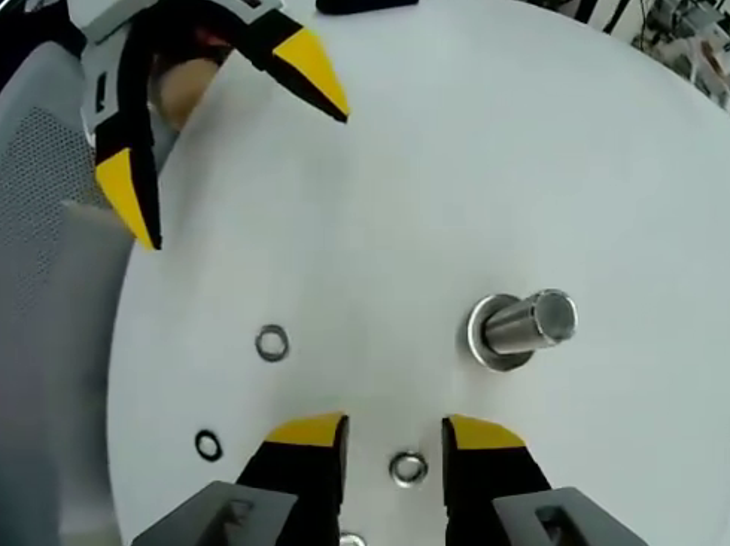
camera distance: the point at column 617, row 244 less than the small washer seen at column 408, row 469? no
